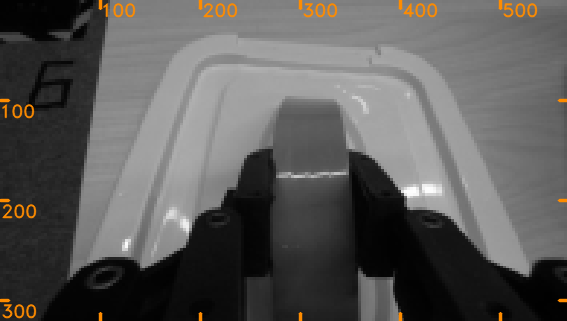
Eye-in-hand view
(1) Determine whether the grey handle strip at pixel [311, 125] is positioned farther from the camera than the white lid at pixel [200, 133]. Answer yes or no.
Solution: No.
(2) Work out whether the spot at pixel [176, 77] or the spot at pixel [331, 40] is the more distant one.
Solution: The spot at pixel [331, 40].
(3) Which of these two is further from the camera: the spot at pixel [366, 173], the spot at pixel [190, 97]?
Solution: The spot at pixel [190, 97].
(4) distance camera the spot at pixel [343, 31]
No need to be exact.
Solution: 9 in.
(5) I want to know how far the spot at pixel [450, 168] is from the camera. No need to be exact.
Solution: 6 in.
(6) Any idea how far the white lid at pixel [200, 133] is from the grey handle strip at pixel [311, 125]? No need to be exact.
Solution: 3 in.
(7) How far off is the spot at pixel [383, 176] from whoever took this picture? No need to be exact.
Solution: 3 in.
